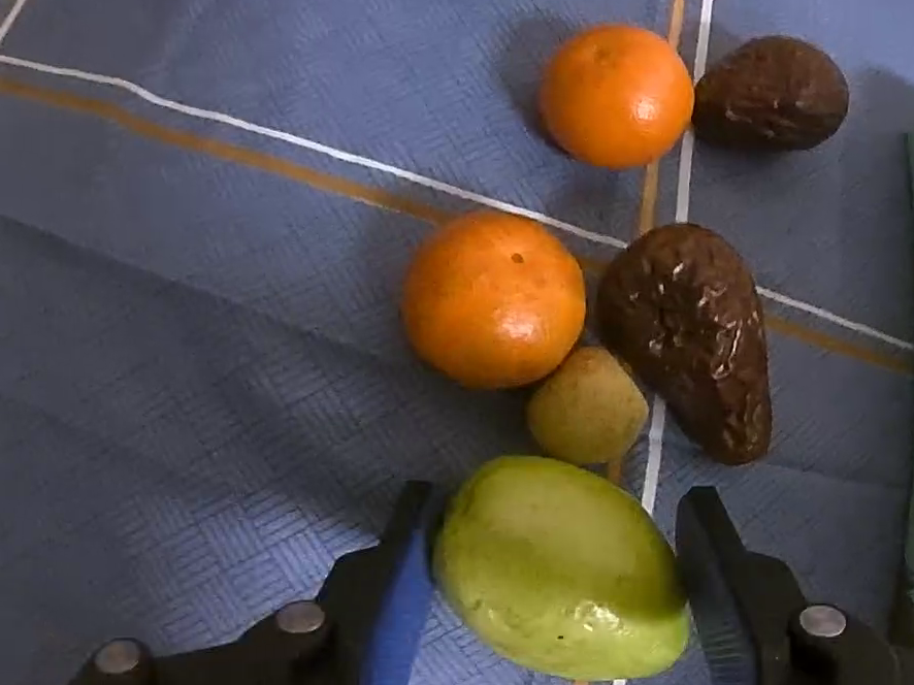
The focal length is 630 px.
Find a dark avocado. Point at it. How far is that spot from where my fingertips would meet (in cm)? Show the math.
Where the fingertips would meet: at (550, 495), depth ≈ 13.1 cm
Dark avocado: at (677, 305), depth ≈ 12.3 cm
Forward = object depth − fingertip depth = 12.3 − 13.1 = -0.8 cm
Right of the fingertips ≈ 2.5 cm
Down from the fingertips ≈ -3.9 cm
Distance = √(forward² + right² + down²) = √((-0.8)² + 2.5² + (-3.9)²) = 4.7 cm
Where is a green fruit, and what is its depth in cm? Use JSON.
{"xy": [551, 561], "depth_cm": 9.4}
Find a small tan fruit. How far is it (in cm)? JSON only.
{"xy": [585, 417], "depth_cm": 11.8}
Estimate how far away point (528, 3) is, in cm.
15.7
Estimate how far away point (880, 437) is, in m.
0.163
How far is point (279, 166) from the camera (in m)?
0.129
